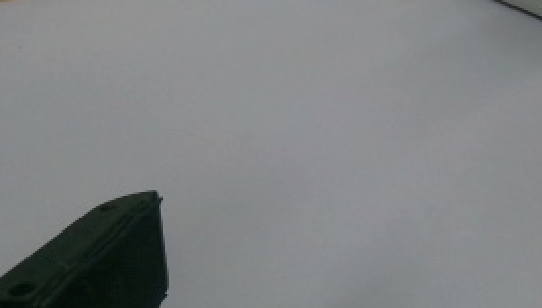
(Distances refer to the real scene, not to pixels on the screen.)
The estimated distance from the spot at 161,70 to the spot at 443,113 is 16.9 centimeters.
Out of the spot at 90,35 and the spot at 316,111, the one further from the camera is the spot at 90,35.
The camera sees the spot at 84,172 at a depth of 21.0 centimeters.
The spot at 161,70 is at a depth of 27.6 centimeters.
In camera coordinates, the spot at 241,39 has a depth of 30.9 centimeters.
